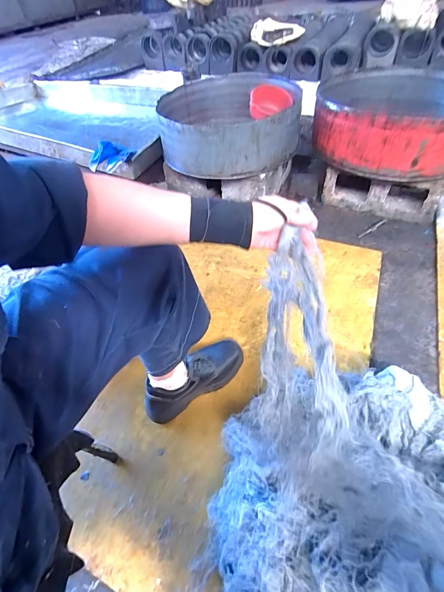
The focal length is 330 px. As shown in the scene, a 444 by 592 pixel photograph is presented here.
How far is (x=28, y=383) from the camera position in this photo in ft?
1.331

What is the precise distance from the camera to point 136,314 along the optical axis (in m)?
0.483

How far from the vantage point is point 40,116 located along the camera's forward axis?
1.934 meters

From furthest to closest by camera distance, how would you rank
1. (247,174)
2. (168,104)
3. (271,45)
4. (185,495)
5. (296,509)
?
(271,45), (168,104), (247,174), (185,495), (296,509)

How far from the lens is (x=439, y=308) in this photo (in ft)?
3.089

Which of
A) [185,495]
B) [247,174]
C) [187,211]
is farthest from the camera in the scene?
[247,174]

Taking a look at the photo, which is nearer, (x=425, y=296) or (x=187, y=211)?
(x=187, y=211)

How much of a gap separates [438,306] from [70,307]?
946mm

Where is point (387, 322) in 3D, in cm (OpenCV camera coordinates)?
(44.2, 5.8, 92.9)

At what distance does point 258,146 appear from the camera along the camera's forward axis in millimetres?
1067

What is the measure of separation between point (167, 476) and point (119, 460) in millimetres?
111

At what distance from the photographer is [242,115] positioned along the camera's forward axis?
55.55 inches

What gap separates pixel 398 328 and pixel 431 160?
52.1cm

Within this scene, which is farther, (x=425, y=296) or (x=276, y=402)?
(x=425, y=296)

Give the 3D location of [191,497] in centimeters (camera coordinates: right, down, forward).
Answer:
(-6.5, 38.9, 71.2)

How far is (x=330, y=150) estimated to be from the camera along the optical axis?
43.31 inches

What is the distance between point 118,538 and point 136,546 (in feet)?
0.129

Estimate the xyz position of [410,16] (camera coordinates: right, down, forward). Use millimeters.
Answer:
(1233, -1853, 1971)

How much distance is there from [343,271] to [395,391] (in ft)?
1.518

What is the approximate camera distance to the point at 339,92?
1.320 meters

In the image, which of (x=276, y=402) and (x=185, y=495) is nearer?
(x=276, y=402)

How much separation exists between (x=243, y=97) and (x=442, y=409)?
1333 mm

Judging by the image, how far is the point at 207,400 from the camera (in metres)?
0.834
